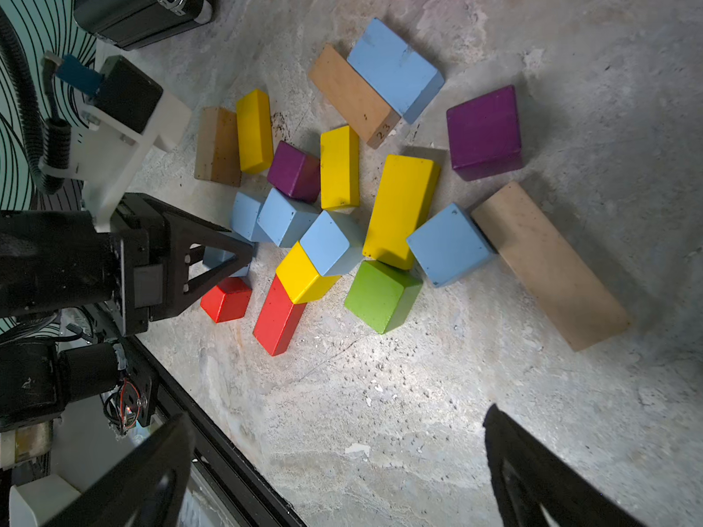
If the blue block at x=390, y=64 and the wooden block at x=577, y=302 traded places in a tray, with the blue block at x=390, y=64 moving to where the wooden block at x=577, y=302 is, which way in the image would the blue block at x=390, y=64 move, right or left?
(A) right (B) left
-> (A)
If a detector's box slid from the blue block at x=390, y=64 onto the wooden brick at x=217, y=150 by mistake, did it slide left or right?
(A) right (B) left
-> (B)
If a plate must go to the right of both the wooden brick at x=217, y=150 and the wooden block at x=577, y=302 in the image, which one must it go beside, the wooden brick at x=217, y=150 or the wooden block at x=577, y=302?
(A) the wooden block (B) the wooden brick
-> (A)
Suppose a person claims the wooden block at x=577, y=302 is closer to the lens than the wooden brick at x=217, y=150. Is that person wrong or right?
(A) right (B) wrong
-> (A)
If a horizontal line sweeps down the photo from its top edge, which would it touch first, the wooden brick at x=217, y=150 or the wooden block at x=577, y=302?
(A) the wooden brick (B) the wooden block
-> (A)
